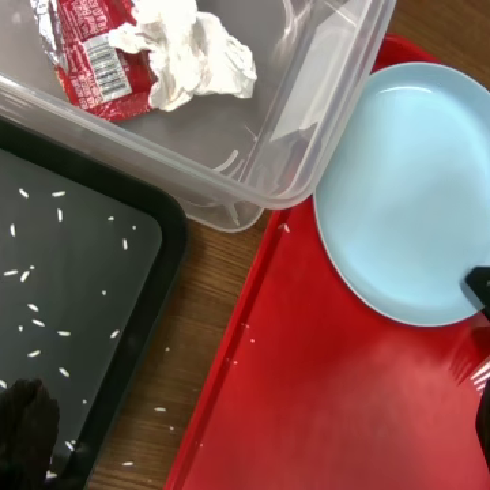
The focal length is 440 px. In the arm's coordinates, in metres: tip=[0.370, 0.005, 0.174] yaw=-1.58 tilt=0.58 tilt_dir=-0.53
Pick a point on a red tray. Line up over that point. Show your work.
Red tray: at (338, 406)
Where the gripper would land: (170, 311)
Error right in the image ≈ 0.116 m
Error up in the image ≈ -0.068 m
Image right, in the arm's axes = (cos(yaw), sin(yaw)) = (cos(-1.58), sin(-1.58)) = (-0.009, -1.000)
Image up, in the arm's axes = (-sin(yaw), cos(yaw)) = (1.000, -0.009)
Move = error right × image right + error up × image up = 0.116 × (-0.009, -1.000) + (-0.068) × (1.000, -0.009) = (-0.069, -0.115) m
Target = tip + move = (0.370, 0.005) + (-0.069, -0.115) = (0.301, -0.110) m
Length of the move = √((-0.069)² + (-0.115)²) = 0.134 m
Lined up to begin with (within 0.02 m)? 0.134 ≥ 0.02, so no
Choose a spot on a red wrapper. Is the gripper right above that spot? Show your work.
Red wrapper: at (105, 79)
Where the gripper would land: (170, 311)
Error right in the image ≈ -0.040 m
Error up in the image ≈ 0.131 m
Image right, in the arm's axes = (cos(yaw), sin(yaw)) = (cos(-1.58), sin(-1.58)) = (-0.009, -1.000)
Image up, in the arm's axes = (-sin(yaw), cos(yaw)) = (1.000, -0.009)
Move = error right × image right + error up × image up = -0.040 × (-0.009, -1.000) + 0.131 × (1.000, -0.009) = (0.131, 0.039) m
Target = tip + move = (0.370, 0.005) + (0.131, 0.039) = (0.501, 0.044) m
Length of the move = √(0.131² + 0.039²) = 0.137 m
Lined up (within 0.02 m)? 0.137 ≥ 0.02, so no
